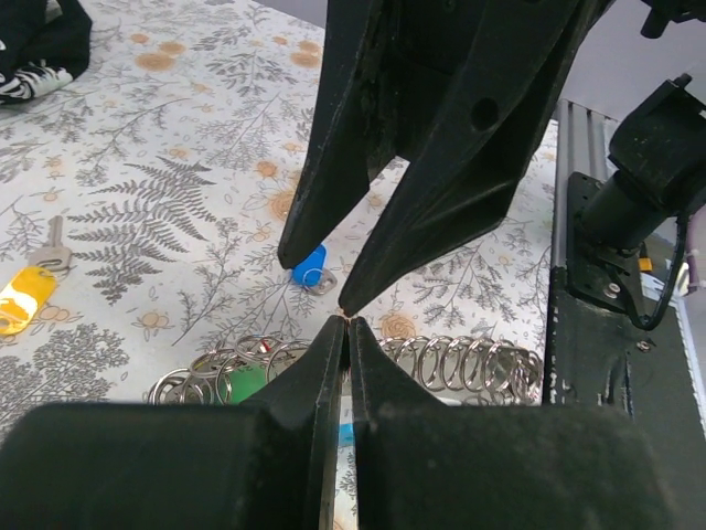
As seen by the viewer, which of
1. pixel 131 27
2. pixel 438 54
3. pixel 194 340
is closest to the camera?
pixel 438 54

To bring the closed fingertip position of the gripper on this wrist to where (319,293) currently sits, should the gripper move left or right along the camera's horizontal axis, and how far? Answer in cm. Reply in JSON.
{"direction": "left", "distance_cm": 2.4}

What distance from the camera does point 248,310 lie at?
0.300m

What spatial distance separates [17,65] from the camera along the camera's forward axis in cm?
36.0

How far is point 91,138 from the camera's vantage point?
37.4cm

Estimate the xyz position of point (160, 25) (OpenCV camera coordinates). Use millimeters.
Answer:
(-242, -303, 526)

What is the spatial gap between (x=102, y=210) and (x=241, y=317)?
14.3 cm

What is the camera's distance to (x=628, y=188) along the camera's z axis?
1.243 ft

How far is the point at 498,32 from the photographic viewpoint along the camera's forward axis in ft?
0.359

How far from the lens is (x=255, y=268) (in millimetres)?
325

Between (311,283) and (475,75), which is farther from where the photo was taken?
(311,283)

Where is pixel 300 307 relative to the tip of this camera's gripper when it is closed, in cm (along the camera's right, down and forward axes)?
(-3.6, 0.8, 16.3)

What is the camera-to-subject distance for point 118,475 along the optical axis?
0.030 m

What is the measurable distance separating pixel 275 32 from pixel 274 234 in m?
0.379

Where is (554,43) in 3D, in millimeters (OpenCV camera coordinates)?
(49, -56, 105)

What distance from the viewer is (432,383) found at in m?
0.285

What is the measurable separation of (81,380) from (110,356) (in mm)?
20

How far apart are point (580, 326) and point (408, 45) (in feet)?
0.973

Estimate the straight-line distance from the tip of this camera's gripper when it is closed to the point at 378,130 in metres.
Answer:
0.076

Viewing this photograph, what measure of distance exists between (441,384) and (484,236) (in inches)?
6.91

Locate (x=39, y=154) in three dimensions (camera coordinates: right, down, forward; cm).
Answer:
(-26.0, -9.6, 34.9)

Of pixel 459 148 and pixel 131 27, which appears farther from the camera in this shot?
pixel 131 27

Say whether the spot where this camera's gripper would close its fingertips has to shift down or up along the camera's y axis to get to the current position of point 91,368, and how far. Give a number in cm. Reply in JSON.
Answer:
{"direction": "down", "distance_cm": 3.9}

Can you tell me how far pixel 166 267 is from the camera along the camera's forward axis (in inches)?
12.11

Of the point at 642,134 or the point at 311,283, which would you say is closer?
the point at 311,283

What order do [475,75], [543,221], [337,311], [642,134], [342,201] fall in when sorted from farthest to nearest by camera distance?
[543,221] > [642,134] > [337,311] > [342,201] > [475,75]

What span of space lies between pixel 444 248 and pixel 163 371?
0.622ft
